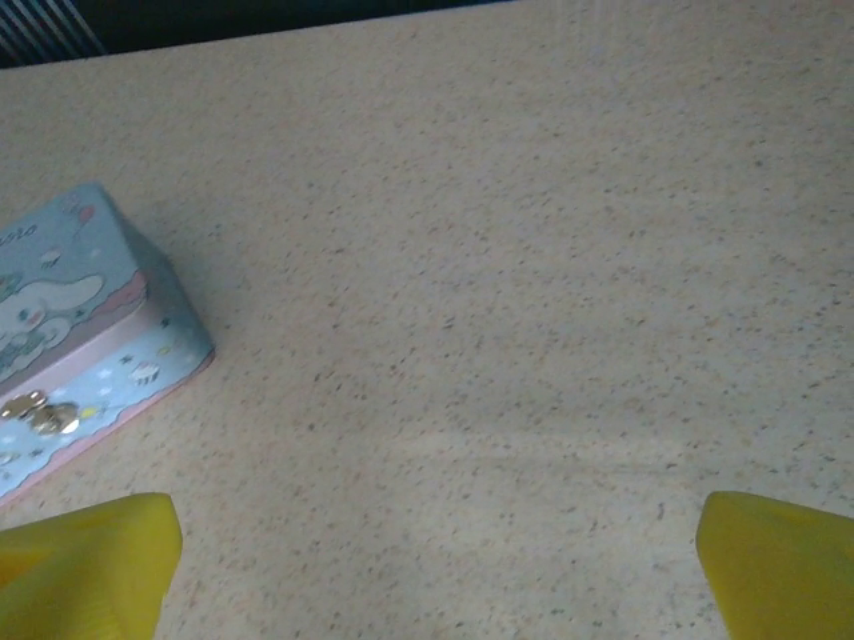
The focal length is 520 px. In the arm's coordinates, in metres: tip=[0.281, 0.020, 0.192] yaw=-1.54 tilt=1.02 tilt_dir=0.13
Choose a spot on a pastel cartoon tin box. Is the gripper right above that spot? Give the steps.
Pastel cartoon tin box: pixel (102, 332)
Where the gripper would land: (499, 598)
Offset right in the image ≈ -0.194 m
Offset up in the image ≈ 0.121 m
Image right, in the arm's axes = (cos(yaw), sin(yaw)) = (cos(-1.54), sin(-1.54)) = (0.031, -1.000)
Image up, in the arm's axes = (-sin(yaw), cos(yaw)) = (1.000, 0.031)
Move = offset right · image right + offset up · image up = -0.194 · (0.031, -1.000) + 0.121 · (1.000, 0.031) = (0.115, 0.198) m
Target = tip + move = (0.281, 0.020) + (0.115, 0.198) = (0.396, 0.218) m
Length of the move = √(0.115² + 0.198²) = 0.229 m
Lined up (within 0.02 m)? 0.229 ≥ 0.02, so no
